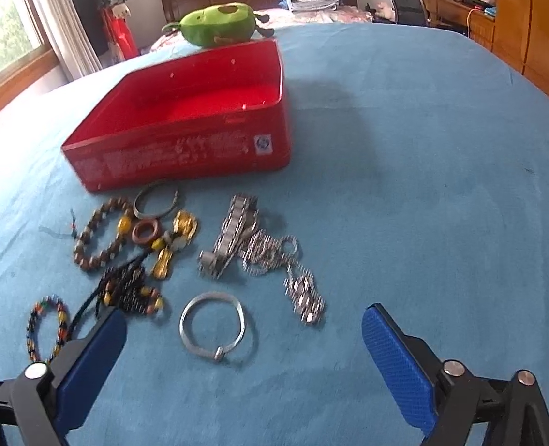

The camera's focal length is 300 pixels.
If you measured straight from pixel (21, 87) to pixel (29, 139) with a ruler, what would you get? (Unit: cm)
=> They're about 137.8 centimetres apart.
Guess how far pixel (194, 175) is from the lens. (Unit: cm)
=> Close to 28.9 centimetres.
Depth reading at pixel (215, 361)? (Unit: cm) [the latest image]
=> Pixel (215, 361) sits about 17.6 centimetres away.
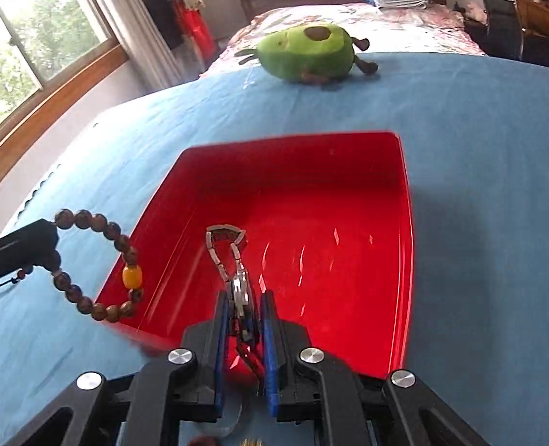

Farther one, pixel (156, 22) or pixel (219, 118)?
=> pixel (156, 22)
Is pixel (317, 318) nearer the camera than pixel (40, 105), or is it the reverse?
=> Pixel (317, 318) is nearer the lens.
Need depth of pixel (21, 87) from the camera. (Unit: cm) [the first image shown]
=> It's 119.2 centimetres away.
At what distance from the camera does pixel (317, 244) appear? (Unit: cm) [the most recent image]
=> I'd estimate 29.2 centimetres.
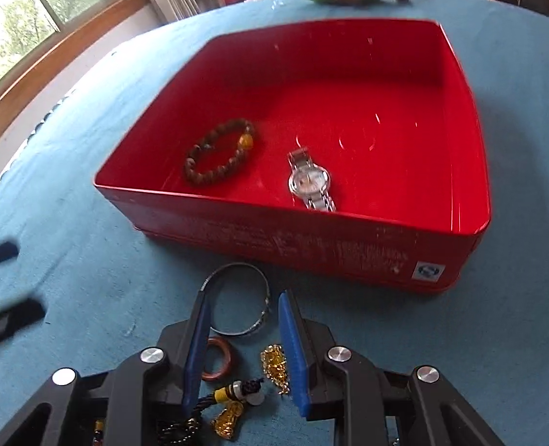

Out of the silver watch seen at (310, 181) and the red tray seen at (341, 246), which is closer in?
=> Closer: the red tray
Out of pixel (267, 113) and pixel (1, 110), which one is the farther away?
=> Pixel (1, 110) is more distant.
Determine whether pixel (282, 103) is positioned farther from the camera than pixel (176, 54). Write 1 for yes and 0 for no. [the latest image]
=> 0
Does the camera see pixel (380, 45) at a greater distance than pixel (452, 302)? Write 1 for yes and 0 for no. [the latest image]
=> 1
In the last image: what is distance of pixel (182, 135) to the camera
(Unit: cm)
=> I'd estimate 27.7 centimetres.
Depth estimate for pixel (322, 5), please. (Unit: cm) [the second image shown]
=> Somewhere near 185.9 centimetres.
